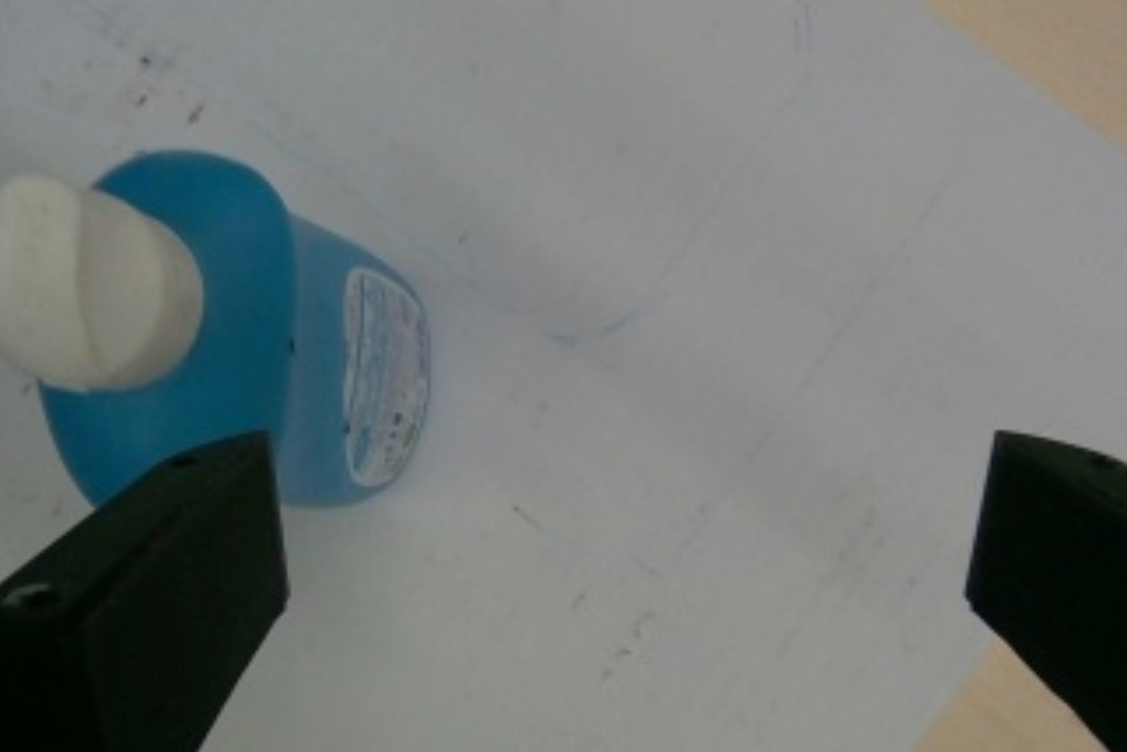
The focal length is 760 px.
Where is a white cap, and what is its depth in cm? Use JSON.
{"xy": [89, 278], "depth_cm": 12.2}
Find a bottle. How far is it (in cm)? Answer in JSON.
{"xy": [204, 323], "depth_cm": 14.5}
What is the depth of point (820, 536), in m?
0.309
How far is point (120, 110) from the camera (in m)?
0.320
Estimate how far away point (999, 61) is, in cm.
31.4
